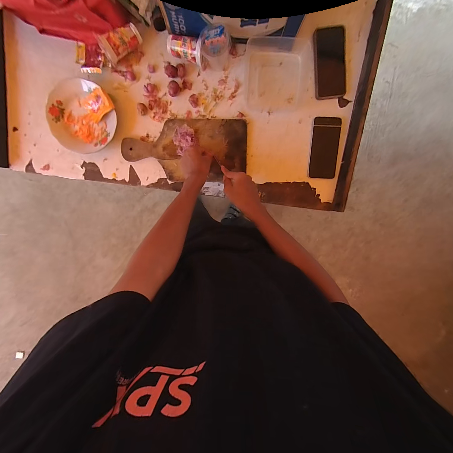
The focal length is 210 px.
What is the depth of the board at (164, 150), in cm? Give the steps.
Opposite edges: (120, 150), (246, 150)
Real size parallel to the image plane: about 35.2 cm
Size in pixels = 246 - 120 = 126 px
Distance from the camera = focal length * real size / size in pixels = 210 * 35.2 / 126 = 58.7 cm
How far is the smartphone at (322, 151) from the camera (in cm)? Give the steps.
Opposite edges: (328, 117), (321, 178)
Real size parallel to the image plane: about 17.4 cm
Size in pixels = sqrt((328 - 321)^2 + (178 - 117)^2) = 61 px
Distance from the camera = focal length * real size / size in pixels = 210 * 17.4 / 61 = 59.9 cm
